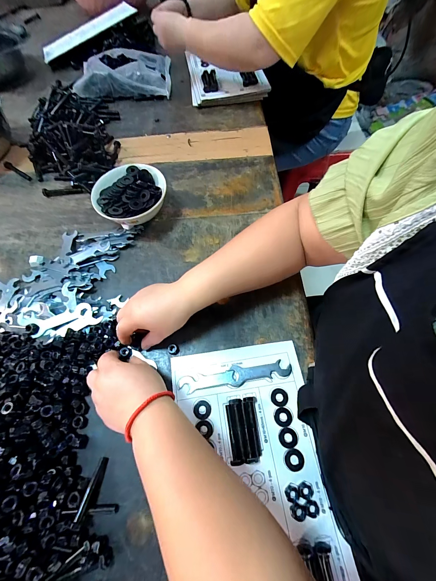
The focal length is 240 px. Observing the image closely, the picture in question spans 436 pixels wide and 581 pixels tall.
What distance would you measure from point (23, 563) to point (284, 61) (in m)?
0.962

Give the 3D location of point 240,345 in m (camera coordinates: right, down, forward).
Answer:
(0.036, 0.088, 0.380)

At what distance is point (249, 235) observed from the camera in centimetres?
33.5

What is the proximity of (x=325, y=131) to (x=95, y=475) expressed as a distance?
979 mm

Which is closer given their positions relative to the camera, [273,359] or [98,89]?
[273,359]

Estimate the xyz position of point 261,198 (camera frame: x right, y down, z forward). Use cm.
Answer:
(9.2, -19.3, 50.2)

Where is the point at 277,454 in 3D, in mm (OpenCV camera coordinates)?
(79, 216, 316)

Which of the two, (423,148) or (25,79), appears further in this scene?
(25,79)

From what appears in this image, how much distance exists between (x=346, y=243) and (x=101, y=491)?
0.435 meters

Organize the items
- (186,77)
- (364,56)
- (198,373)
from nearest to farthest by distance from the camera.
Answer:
1. (198,373)
2. (364,56)
3. (186,77)

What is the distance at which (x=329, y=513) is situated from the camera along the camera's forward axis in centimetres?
28.4

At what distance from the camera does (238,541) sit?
177 millimetres

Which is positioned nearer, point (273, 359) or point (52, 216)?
point (273, 359)

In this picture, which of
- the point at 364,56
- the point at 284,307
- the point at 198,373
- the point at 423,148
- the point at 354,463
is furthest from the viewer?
the point at 364,56

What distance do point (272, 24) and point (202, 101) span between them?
0.756 ft

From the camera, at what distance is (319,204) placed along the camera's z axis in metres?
0.279

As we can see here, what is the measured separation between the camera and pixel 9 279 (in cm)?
44.7

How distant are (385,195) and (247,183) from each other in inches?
14.69

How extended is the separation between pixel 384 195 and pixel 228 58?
580 mm

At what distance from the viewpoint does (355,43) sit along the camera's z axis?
58.8cm

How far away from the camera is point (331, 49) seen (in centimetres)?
58.1

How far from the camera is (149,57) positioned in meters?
0.746

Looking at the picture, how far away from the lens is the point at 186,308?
33.2 centimetres
